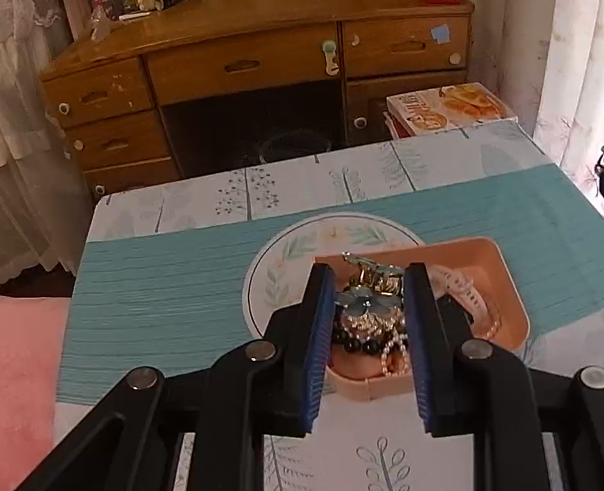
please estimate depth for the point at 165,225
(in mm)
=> 499 mm
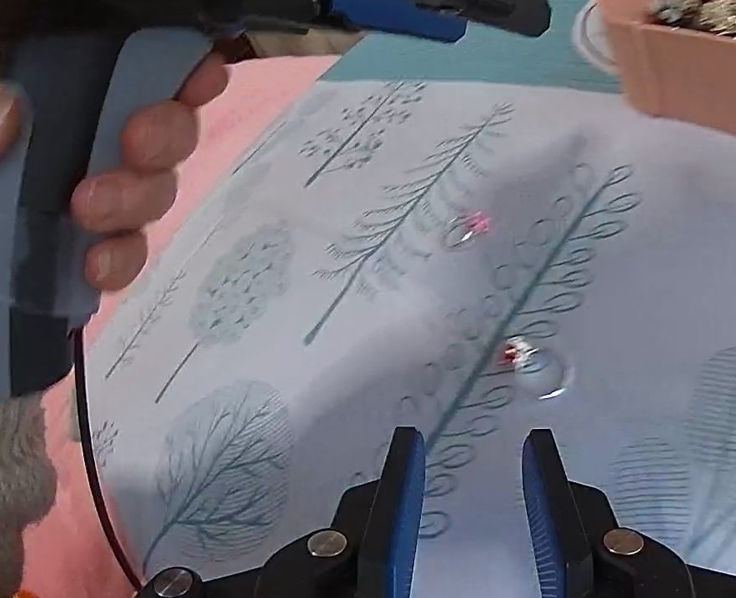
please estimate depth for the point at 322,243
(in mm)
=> 265 mm
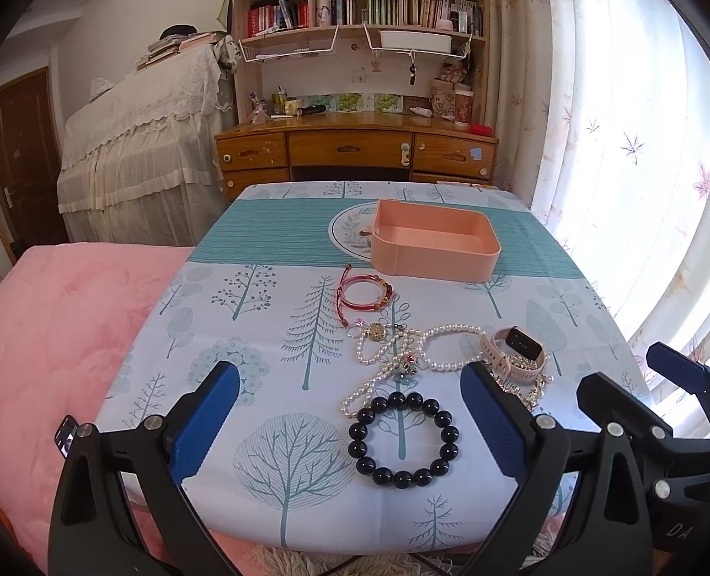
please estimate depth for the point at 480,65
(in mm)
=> 910 mm
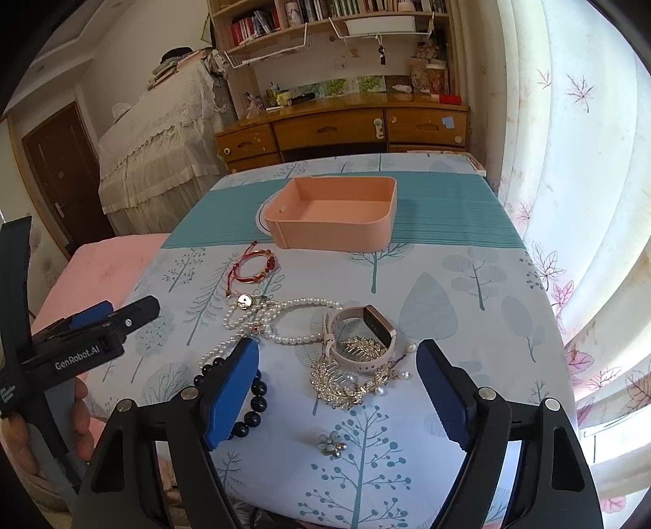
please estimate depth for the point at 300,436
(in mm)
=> 179 mm
